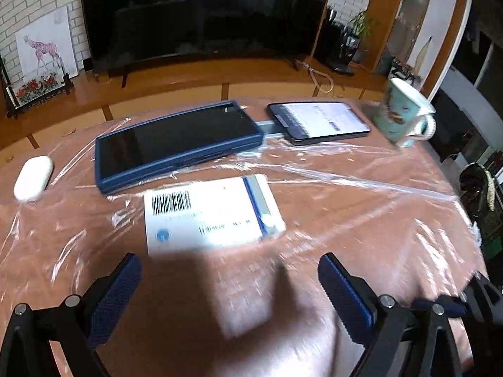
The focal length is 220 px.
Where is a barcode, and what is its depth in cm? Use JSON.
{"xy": [171, 203], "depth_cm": 14.9}
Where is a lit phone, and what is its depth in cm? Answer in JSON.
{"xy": [318, 121], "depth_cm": 23.4}
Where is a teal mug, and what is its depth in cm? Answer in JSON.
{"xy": [402, 116], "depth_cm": 21.5}
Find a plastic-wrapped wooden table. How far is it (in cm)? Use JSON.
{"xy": [353, 214], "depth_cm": 17.6}
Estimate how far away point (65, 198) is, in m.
0.158
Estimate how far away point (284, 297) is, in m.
0.135
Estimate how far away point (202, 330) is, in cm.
12.0
